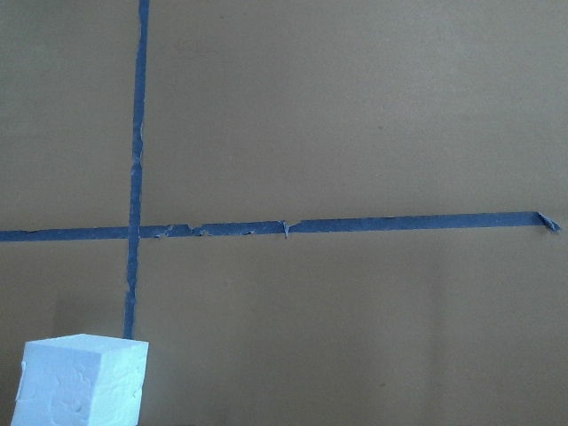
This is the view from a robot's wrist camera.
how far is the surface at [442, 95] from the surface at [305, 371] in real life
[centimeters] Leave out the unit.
23.0
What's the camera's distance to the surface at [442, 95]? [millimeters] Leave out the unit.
313
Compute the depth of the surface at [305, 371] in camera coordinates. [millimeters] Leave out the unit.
296
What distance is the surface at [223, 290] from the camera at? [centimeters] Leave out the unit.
31.6
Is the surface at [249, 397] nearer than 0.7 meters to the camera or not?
Yes.
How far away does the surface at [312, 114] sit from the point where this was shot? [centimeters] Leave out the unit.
32.8
